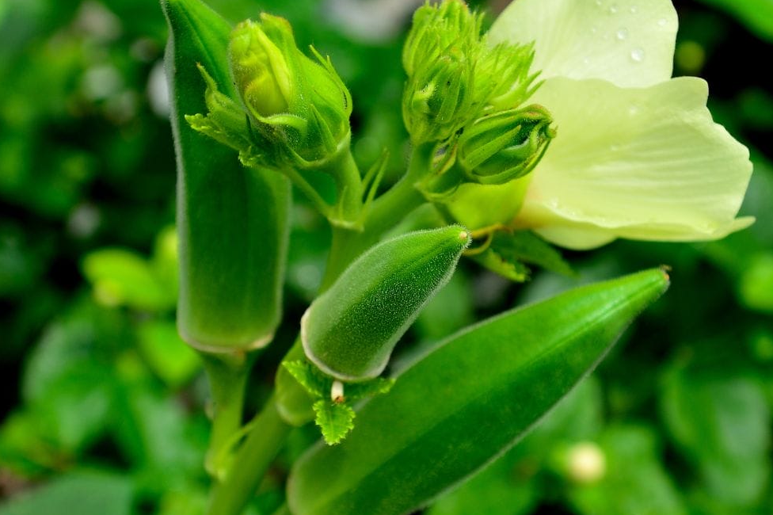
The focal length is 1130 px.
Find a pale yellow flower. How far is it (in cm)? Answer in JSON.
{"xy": [615, 120], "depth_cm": 22.9}
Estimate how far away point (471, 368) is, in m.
0.249
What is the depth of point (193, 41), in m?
0.231
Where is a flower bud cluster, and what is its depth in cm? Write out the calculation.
Position in the image: (469, 101)
Edges: (436, 5), (495, 184)
Size in pixels = √((495 − 436)² + (184 − 5)²) = 188 px
True size ≈ 3.8 cm
Distance from the camera = focal length × true size ÷ size in pixels = 1130 × 3.8 ÷ 188 = 22.8 cm
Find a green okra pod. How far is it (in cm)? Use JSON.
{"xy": [459, 409], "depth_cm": 24.8}
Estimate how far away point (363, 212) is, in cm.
24.3
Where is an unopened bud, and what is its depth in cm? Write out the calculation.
Position in the image: (288, 96)
Edges: (245, 21), (326, 160)
Size in pixels = √((326 − 245)² + (160 − 21)²) = 161 px
True size ≈ 3.1 cm
Distance from the camera = focal length × true size ÷ size in pixels = 1130 × 3.1 ÷ 161 = 21.8 cm
